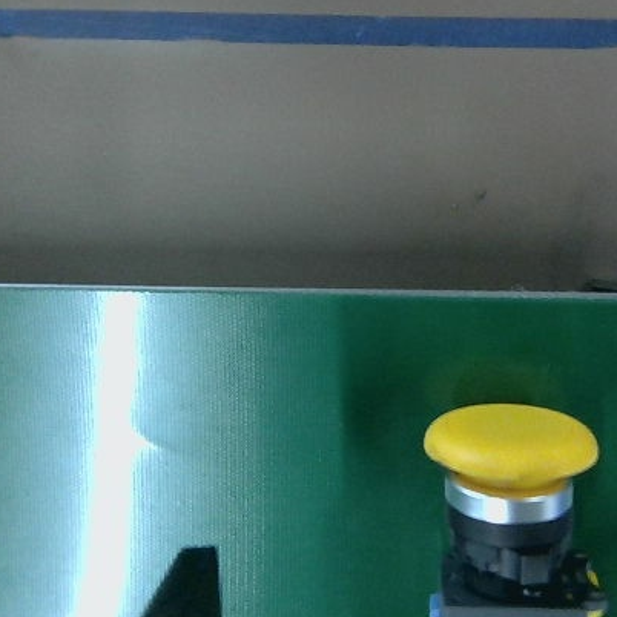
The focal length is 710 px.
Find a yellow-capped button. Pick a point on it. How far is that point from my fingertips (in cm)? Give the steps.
Where the fingertips would meet: at (432, 561), depth ≈ 16.0 cm
Yellow-capped button: at (514, 452), depth ≈ 16.2 cm
Ahead = object depth - fingertip depth = 16.2 - 16.0 = 0.2 cm
Right of the fingertips ≈ 1.9 cm
Down from the fingertips ≈ -2.4 cm
Total distance = sqrt(ahead^2 + right^2 + down^2) = sqrt(0.2^2 + 1.9^2 + (-2.4)^2) = 3.1 cm
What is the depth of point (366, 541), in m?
0.187
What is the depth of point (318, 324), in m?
0.183
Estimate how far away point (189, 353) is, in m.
0.186
